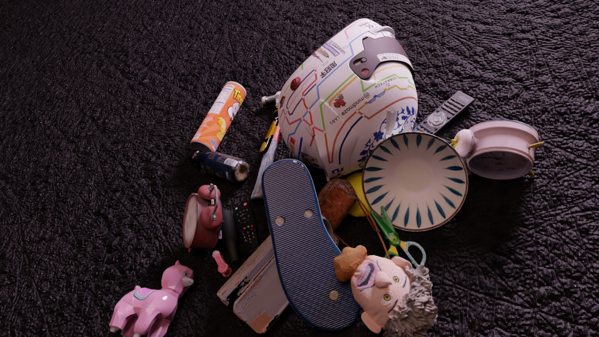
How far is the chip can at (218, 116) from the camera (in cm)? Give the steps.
Opposite edges: (238, 83), (200, 150)
Real span parallel to the image plane ~ 19.7 cm
Span in the image = sqrt((238 - 200)**2 + (150 - 83)**2) = 77 px
Focal length ~ 430 px
Distance = focal length * real span / span in the image = 430 * 19.7 / 77 = 110.0 cm
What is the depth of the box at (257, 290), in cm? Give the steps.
Opposite edges: (271, 238), (217, 295)
Real span parallel to the image plane ~ 14.3 cm
Span in the image = sqrt((271 - 217)**2 + (295 - 238)**2) = 79 px
Distance = focal length * real span / span in the image = 430 * 14.3 / 79 = 77.8 cm
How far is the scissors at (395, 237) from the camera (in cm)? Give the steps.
Opposite edges: (371, 211), (422, 265)
Real span parallel to the image plane ~ 12.7 cm
Span in the image = sqrt((422 - 371)**2 + (265 - 211)**2) = 74 px
Distance = focal length * real span / span in the image = 430 * 12.7 / 74 = 73.8 cm
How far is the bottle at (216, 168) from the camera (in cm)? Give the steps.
Opposite edges: (189, 156), (249, 173)
Real span parallel to the image plane ~ 14.2 cm
Span in the image = sqrt((249 - 189)**2 + (173 - 156)**2) = 62 px
Distance = focal length * real span / span in the image = 430 * 14.2 / 62 = 98.5 cm
